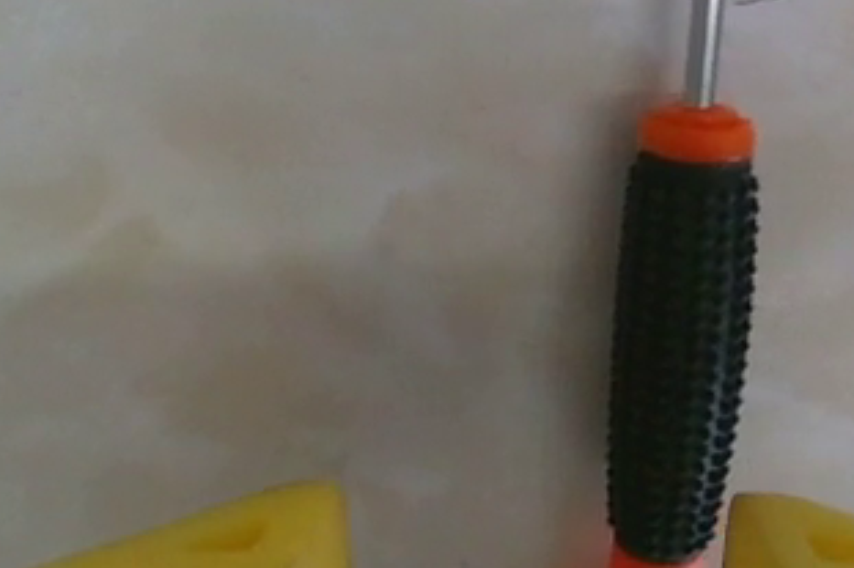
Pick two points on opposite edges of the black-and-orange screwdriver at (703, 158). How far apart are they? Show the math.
True size ~ 1.1 cm
Edges: (638, 153), (750, 163)
Size in the image = sqrt((750 - 638)**2 + (163 - 153)**2) = 112 px
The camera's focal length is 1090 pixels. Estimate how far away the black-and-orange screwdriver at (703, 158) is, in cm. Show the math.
Distance from the camera = focal length * true size / size in the image = 1090 * 1.1 / 112 = 10.7 cm
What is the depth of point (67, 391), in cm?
10.0
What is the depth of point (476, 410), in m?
0.112
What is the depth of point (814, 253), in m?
0.116
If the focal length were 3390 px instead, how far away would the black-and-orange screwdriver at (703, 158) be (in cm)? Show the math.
Distance from the camera = focal length * true size / size in the image = 3390 * 1.1 / 112 = 33.3 cm
